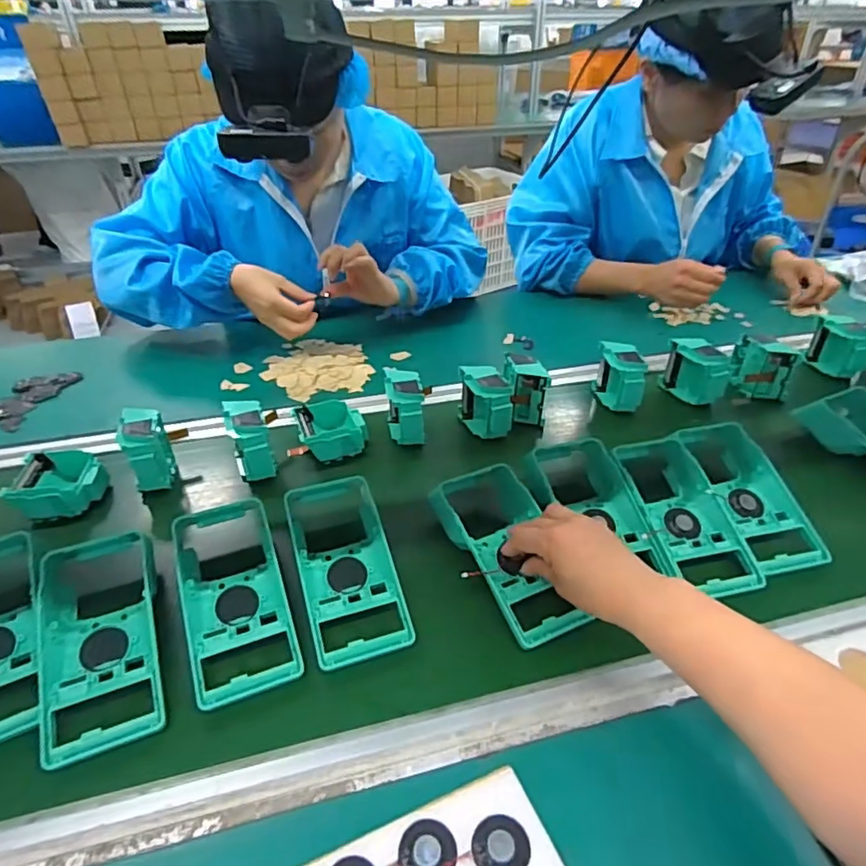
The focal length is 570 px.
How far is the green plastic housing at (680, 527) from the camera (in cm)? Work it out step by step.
Opposite edges: (642, 442), (733, 596)
Actual size ~ 17.9 cm
Size in pixels = sqrt((733 - 642)**2 + (596 - 442)**2) = 179 px
Distance = focal length * actual size / size in pixels = 570 * 17.9 / 179 = 57.0 cm
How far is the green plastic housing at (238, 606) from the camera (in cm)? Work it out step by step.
Opposite edges: (207, 509), (254, 695)
Actual size ~ 16.6 cm
Size in pixels = sqrt((254 - 207)**2 + (695 - 509)**2) = 192 px
Distance = focal length * actual size / size in pixels = 570 * 16.6 / 192 = 49.3 cm
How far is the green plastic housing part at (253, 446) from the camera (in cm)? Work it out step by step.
Opposite edges: (238, 401), (262, 481)
Actual size ~ 9.4 cm
Size in pixels = sqrt((262 - 238)**2 + (481 - 401)**2) = 84 px
Distance = focal length * actual size / size in pixels = 570 * 9.4 / 84 = 63.8 cm
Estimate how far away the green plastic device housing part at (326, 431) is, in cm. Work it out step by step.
Opposite edges: (298, 434), (368, 434)
Actual size ~ 8.4 cm
Size in pixels = 368 - 298 = 70 px
Distance = focal length * actual size / size in pixels = 570 * 8.4 / 70 = 68.4 cm
